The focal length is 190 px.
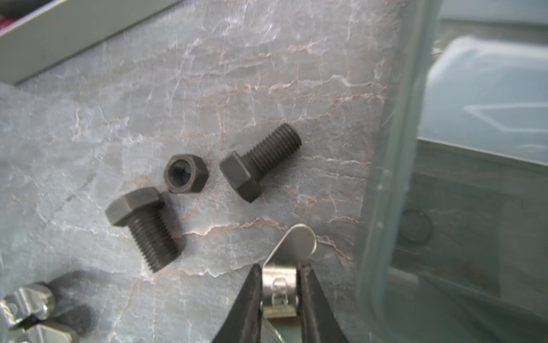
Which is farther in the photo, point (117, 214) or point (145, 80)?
point (145, 80)

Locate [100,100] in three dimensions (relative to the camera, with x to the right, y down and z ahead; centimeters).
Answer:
(-13.5, -4.5, 14.4)

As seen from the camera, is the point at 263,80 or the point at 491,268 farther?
the point at 263,80

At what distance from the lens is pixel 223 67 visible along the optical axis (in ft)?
0.417

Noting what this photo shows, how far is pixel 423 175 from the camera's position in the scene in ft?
0.303

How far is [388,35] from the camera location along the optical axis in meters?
0.109

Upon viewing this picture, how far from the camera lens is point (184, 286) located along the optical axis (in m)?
0.109

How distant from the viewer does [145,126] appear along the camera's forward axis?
0.433 ft

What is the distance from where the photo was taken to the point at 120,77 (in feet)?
0.470

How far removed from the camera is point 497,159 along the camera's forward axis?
0.286ft

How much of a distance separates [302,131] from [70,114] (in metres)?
0.178

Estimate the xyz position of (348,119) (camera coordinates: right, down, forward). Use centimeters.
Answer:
(3.7, -2.3, 10.6)

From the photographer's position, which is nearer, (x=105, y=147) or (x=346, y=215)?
(x=346, y=215)

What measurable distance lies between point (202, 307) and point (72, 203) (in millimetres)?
116

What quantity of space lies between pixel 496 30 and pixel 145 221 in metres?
0.200

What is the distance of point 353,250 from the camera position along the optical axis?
0.095 metres

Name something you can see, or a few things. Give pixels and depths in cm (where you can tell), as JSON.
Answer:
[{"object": "black hex nut", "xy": [186, 173], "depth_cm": 11.4}, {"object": "silver wing nut", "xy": [296, 241]}]

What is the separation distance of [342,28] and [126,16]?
0.503ft
